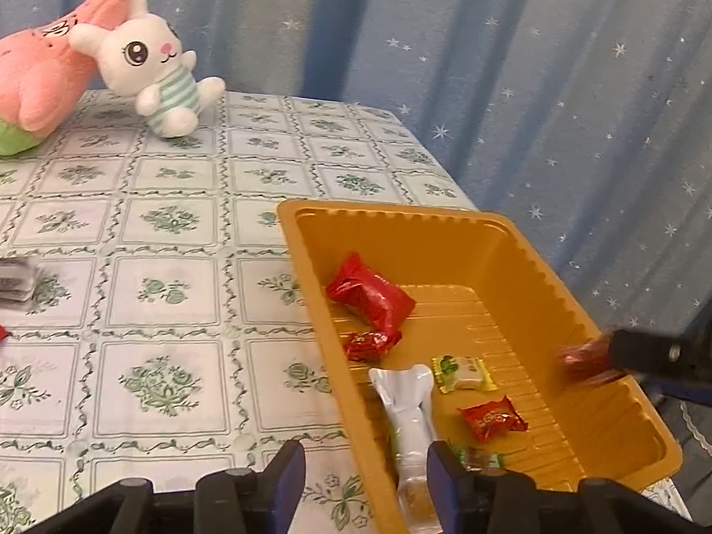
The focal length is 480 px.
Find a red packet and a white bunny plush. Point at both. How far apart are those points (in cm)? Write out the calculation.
Red packet: pixel (372, 297), depth ≈ 34.6 cm
White bunny plush: pixel (140, 56), depth ≈ 40.6 cm
Difference across the image ≈ 36.1 cm
Depth difference = 40.6 - 34.6 = 6.0 cm
Straight-line distance = √(difference across the image² + depth difference²) = √(36.1² + 6.0²) = 36.6 cm
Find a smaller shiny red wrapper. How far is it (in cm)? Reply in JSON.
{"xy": [490, 419], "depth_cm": 30.6}
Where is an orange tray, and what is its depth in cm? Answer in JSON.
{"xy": [490, 300], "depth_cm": 41.6}
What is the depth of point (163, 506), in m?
0.088
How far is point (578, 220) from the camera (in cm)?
88.4
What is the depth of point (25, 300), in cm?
28.5
